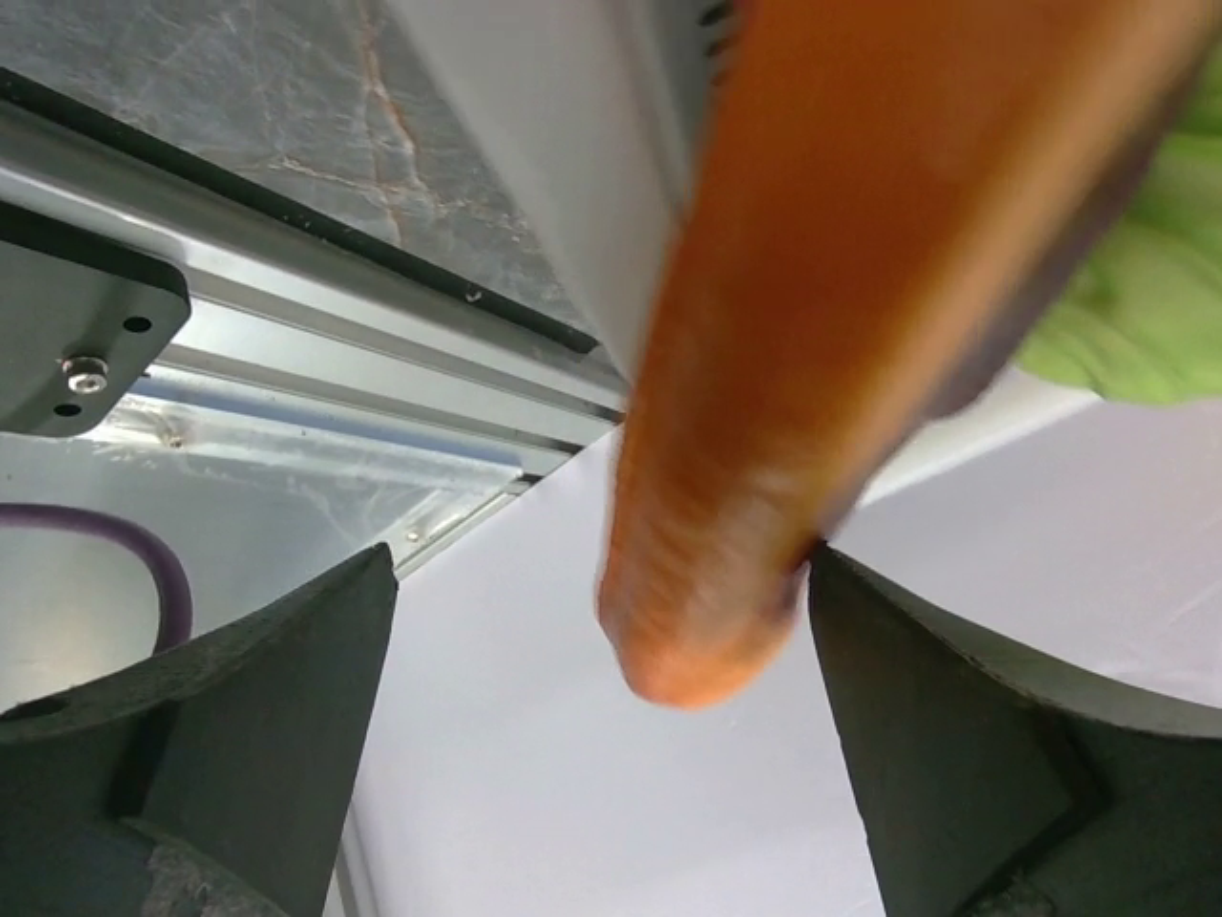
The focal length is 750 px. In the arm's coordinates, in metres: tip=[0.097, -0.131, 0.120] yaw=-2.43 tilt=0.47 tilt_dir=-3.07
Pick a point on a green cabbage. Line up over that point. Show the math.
Green cabbage: at (1131, 333)
Going straight down, the gripper lands at: (430, 170)
Gap right in the image: about 0.088 m
Gap up in the image: about 0.046 m (measured parallel to the ground, though from here the point appears below the landing spot)
Image right, in the arm's axes = (cos(yaw), sin(yaw)) = (cos(-2.43), sin(-2.43)) = (-0.757, -0.653)
Image up, in the arm's axes = (-sin(yaw), cos(yaw)) = (0.653, -0.757)
Move = gap right * image right + gap up * image up = 0.088 * (-0.757, -0.653) + 0.046 * (0.653, -0.757) = (-0.037, -0.092) m
Target = tip + move = (0.097, -0.131) + (-0.037, -0.092) = (0.060, -0.223) m
Length of the move = sqrt((-0.037)^2 + (-0.092)^2) = 0.099 m
Lined up before moving (within 0.02 m)? 0.099 >= 0.02, so no
